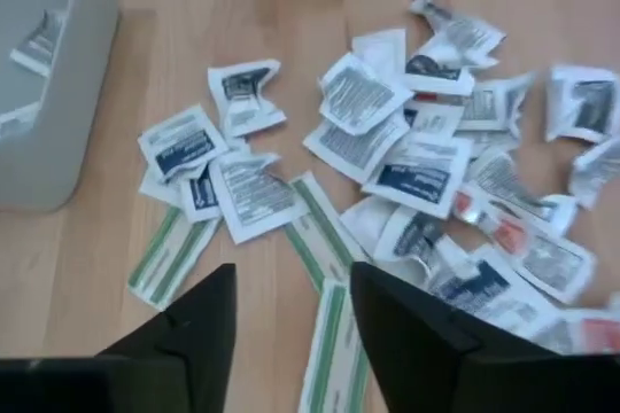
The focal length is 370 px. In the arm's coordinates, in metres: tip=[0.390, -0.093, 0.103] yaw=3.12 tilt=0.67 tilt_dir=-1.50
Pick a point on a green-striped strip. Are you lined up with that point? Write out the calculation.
Green-striped strip: pixel (332, 333)
Where the gripper would land if it went straight down: (288, 302)
Error right in the picture ≈ 0.023 m
Error up in the picture ≈ -0.016 m
Picture right, in the arm's axes = (cos(yaw), sin(yaw)) = (cos(3.12), sin(3.12)) = (-1.000, 0.022)
Picture up, in the arm's axes = (-sin(yaw), cos(yaw)) = (-0.022, -1.000)
Move = error right × picture right + error up × picture up = 0.023 × (-1.000, 0.022) + (-0.016) × (-0.022, -1.000) = (-0.023, 0.017) m
New position = tip + move = (0.390, -0.093) + (-0.023, 0.017) = (0.367, -0.076) m
Distance to move = √((-0.023)² + 0.017²) = 0.029 m
Lined up (within 0.02 m)? 0.029 ≥ 0.02, so no
